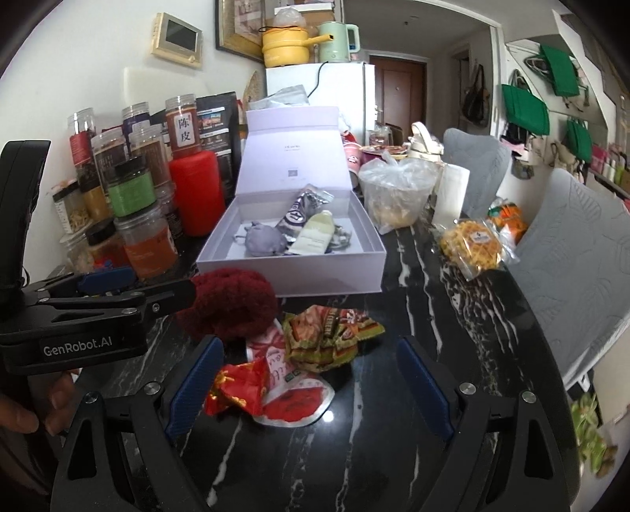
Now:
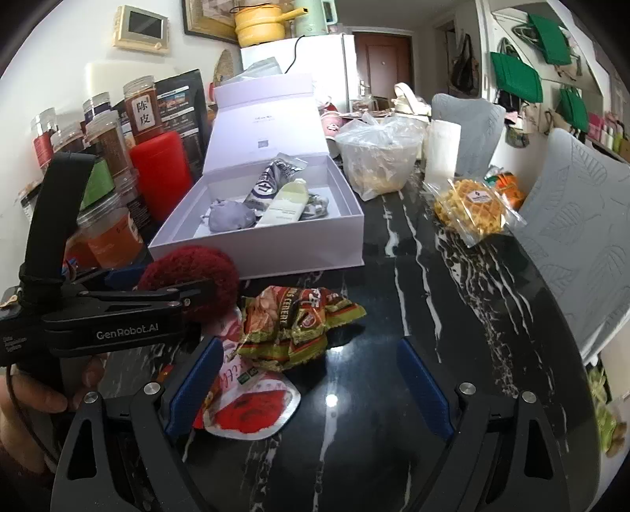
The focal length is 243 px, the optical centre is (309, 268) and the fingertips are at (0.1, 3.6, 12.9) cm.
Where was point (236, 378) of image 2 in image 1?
[282, 377]
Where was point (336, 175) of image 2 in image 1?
[358, 209]
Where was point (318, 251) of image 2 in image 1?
[344, 278]
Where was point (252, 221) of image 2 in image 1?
[285, 246]
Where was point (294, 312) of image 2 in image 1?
[336, 326]
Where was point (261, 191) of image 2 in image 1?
[293, 219]
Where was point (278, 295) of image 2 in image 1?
[322, 313]
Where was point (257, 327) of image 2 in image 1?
[305, 336]
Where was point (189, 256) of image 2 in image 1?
[234, 275]
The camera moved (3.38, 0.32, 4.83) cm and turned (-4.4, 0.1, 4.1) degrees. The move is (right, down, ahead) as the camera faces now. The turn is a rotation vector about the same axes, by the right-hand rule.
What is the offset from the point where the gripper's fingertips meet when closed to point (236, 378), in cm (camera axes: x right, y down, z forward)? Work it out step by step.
Match in image 1: (282, 377)
Lens distortion: too large to triangulate
Estimated depth ~ 15.5 cm
Right of the camera ~ -5.3 cm
Down from the camera ~ 7.8 cm
From the fingertips = (right, down, depth) - fingertips = (-5.3, 7.8, 15.5) - (0.1, 3.6, 12.9) = (-5.4, 4.2, 2.6) cm
Is that point where the fingertips would close? no
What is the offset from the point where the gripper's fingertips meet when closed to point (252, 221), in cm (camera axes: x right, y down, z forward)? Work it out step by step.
Match in image 1: (285, 246)
Lens distortion: small
Without the rotation = (285, 246) rotated by (4.4, -0.1, -4.1) degrees = (282, 229)
Shift in x = 282 - 252 = 30 px
Pixels from centre = 282 - 309 = -27 px
Depth = (focal length * move right - pixels from centre * move ahead) / shift = (243 * 3.38 - (-27) * 4.83) / 30 = (821.34 - (-130.41)) / 30 = 951.75 / 30 = 31.7 cm
Right of the camera ~ -7.7 cm
Down from the camera ~ -6.4 cm
From the fingertips = (right, down, depth) - fingertips = (-7.7, -6.4, 31.7) - (0.1, 3.6, 12.9) = (-7.8, -10.0, 18.8) cm
Is that point where the fingertips would close? no
